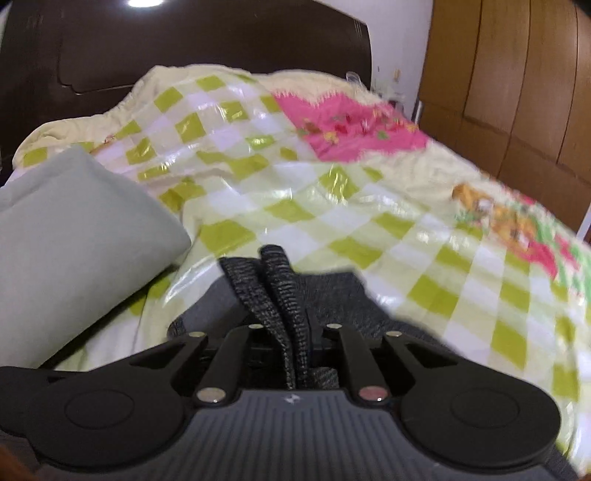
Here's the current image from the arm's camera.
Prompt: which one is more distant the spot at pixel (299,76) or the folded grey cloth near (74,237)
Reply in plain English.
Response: Comparing how far the spot at pixel (299,76) and the folded grey cloth near (74,237) are from the camera, the farther is the spot at pixel (299,76).

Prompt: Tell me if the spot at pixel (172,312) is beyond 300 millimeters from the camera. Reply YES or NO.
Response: NO.

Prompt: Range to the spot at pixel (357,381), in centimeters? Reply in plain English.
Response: From the viewpoint of this photo, the spot at pixel (357,381) is 6.0 centimeters away.

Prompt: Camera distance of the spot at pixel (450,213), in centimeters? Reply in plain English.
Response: The spot at pixel (450,213) has a depth from the camera of 46.4 centimeters.

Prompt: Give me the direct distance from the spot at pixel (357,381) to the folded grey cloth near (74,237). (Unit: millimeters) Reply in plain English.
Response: The Euclidean distance from the spot at pixel (357,381) to the folded grey cloth near (74,237) measures 241 millimeters.

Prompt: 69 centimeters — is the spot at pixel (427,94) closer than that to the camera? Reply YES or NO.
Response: NO.

